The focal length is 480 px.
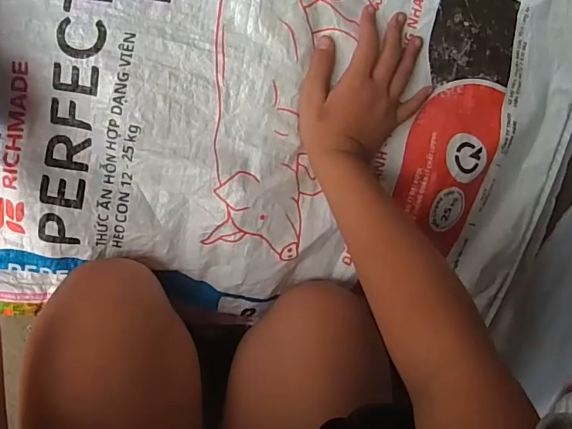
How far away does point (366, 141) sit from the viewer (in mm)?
433

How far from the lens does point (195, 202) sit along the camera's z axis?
0.433 m

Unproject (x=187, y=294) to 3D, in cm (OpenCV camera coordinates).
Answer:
(-9.8, 8.1, 46.7)

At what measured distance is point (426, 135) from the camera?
0.472 metres

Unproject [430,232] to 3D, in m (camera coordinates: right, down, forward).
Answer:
(0.155, 0.016, 0.490)

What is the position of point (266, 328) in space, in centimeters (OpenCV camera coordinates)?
(-1.6, 10.5, 43.5)

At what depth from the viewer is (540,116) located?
47.7 cm

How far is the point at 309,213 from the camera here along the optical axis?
0.460 m

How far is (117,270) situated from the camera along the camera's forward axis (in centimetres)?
39.7

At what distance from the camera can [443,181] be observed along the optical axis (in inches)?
18.70

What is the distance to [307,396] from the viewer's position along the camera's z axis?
15.38 inches

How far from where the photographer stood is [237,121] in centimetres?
42.7
